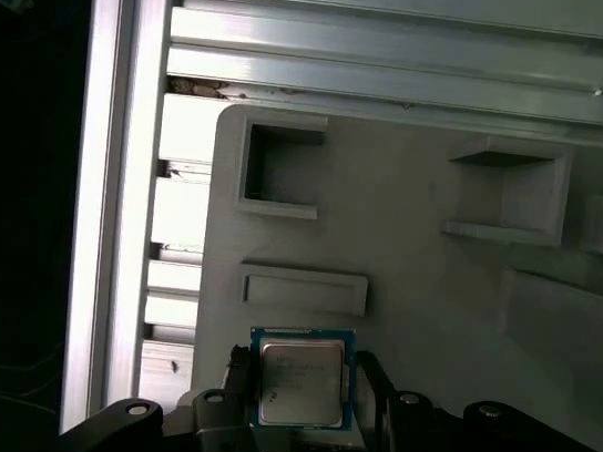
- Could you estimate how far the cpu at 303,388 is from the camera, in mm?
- 155 mm
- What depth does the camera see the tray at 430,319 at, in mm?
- 210 mm
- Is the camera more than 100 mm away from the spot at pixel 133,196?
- yes
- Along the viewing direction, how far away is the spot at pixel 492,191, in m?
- 0.206 m
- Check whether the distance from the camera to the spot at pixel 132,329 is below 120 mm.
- no
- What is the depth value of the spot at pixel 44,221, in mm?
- 1017 mm
